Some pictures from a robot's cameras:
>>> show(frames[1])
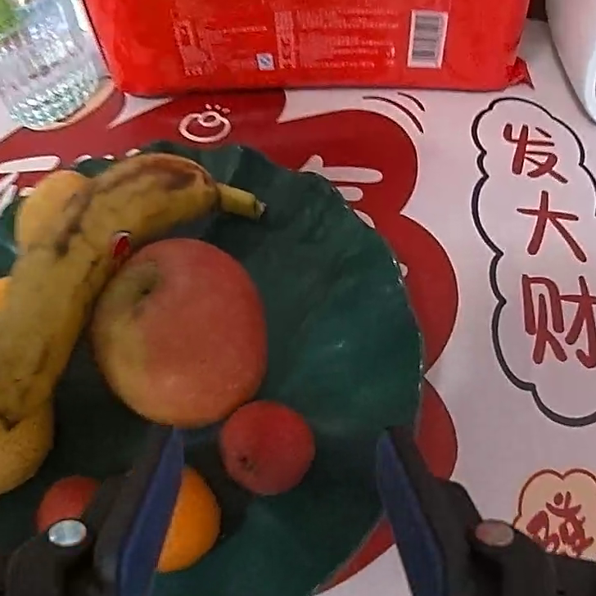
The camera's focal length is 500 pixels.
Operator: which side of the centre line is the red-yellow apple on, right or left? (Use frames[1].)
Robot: left
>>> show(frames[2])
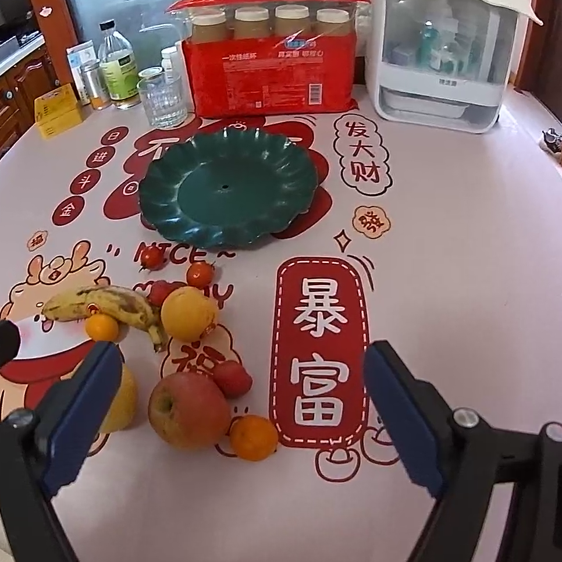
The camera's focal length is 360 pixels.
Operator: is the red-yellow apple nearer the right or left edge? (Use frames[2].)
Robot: left
